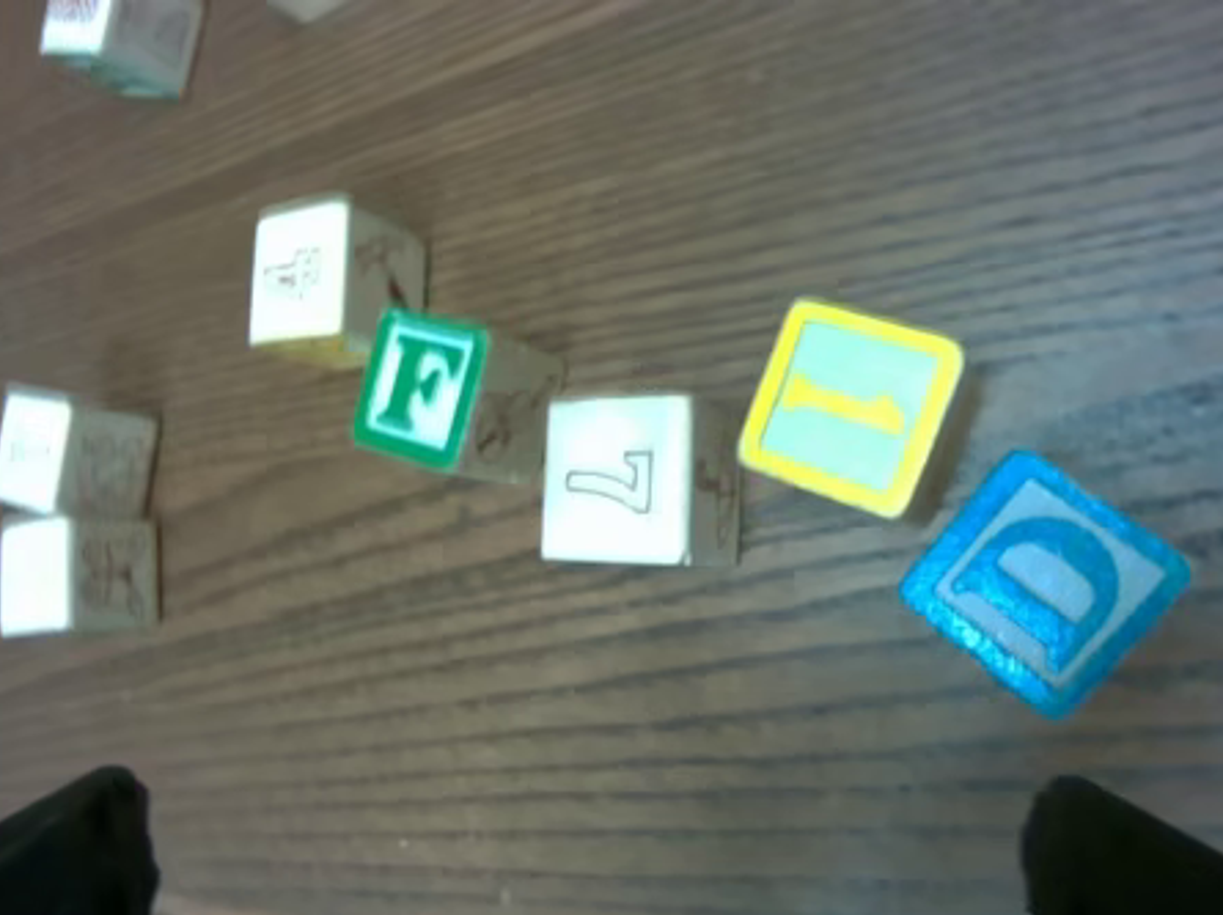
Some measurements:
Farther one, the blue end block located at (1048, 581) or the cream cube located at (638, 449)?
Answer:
That would be the cream cube.
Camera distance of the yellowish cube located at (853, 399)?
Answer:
That's 144 millimetres.
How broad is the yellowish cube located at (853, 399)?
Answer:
Maybe 30 millimetres.
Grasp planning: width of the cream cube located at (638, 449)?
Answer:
37 millimetres
